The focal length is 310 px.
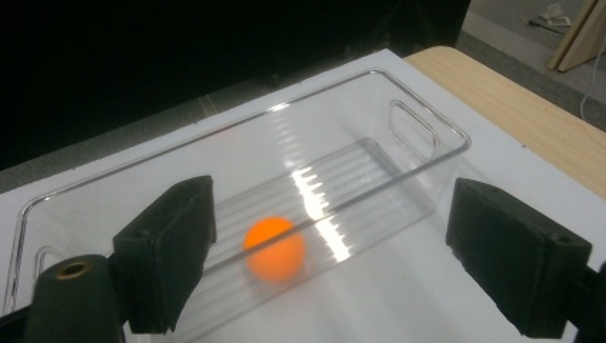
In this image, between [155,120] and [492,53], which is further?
[492,53]

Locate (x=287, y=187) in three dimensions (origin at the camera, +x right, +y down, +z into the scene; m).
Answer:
(-0.012, 0.014, 0.264)

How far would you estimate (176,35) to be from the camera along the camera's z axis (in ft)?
3.503

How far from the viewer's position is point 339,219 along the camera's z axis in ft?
0.556

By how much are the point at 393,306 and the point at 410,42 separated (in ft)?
4.533

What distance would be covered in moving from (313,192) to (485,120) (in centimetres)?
18.0

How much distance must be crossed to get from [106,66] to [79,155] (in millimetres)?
429

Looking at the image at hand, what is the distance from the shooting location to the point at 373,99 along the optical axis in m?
0.253

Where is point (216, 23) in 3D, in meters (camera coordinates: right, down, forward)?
(-0.306, -0.527, 1.103)

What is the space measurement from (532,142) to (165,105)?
125.7 centimetres

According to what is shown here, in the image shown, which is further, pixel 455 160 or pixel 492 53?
pixel 492 53

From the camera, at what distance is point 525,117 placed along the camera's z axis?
0.321 m

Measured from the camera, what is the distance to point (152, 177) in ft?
0.698

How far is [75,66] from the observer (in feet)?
3.259

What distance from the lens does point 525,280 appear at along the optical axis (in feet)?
0.226

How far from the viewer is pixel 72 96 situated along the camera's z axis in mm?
1055

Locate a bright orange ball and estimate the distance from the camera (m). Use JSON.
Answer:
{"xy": [276, 247], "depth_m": 0.157}

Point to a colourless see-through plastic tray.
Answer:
(429, 132)
